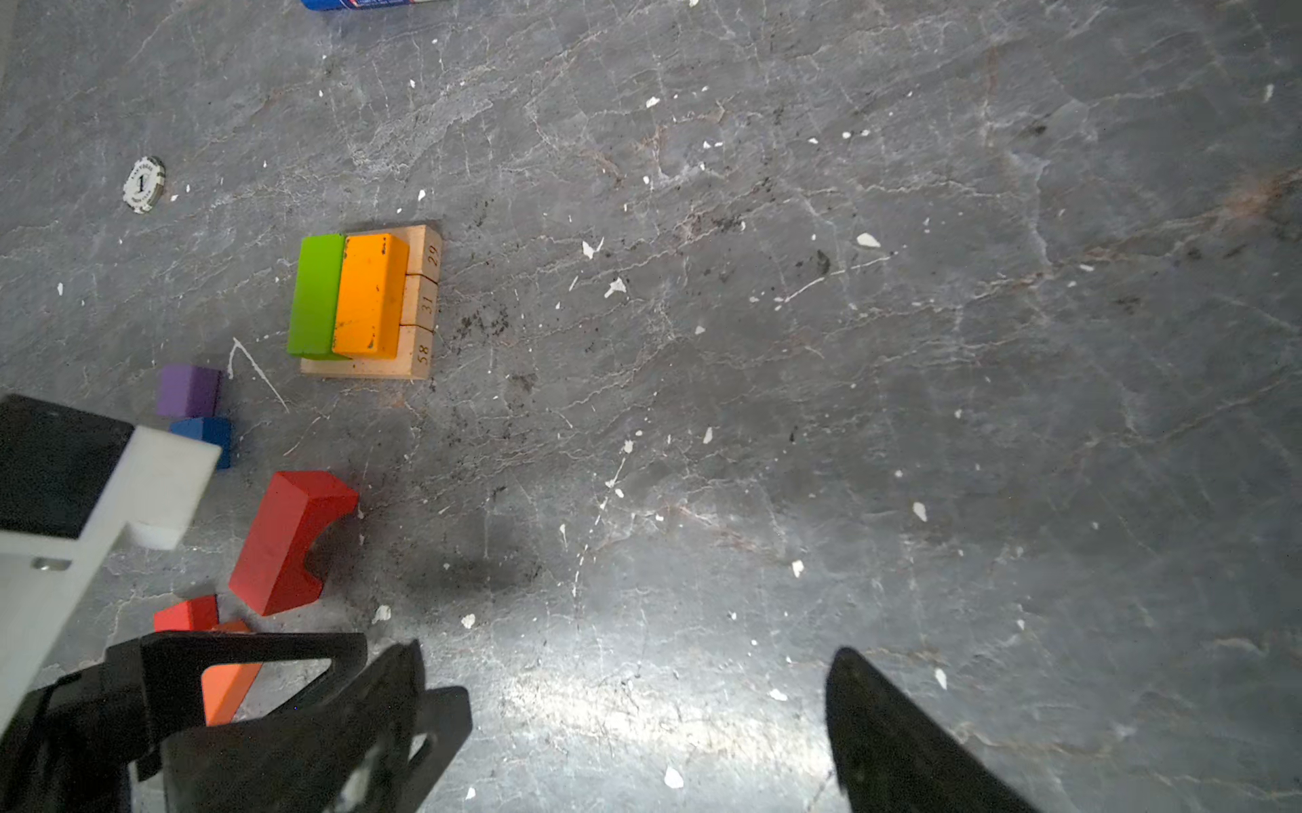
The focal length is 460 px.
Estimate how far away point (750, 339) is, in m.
0.20
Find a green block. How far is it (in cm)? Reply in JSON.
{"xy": [317, 295], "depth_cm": 23.7}
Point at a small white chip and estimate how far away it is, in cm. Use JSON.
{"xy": [143, 185], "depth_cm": 33.3}
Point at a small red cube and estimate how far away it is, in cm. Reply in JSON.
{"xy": [187, 614], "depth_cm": 25.9}
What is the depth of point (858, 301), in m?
0.19
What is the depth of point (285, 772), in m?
0.06
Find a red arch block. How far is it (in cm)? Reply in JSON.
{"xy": [282, 543], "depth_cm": 22.6}
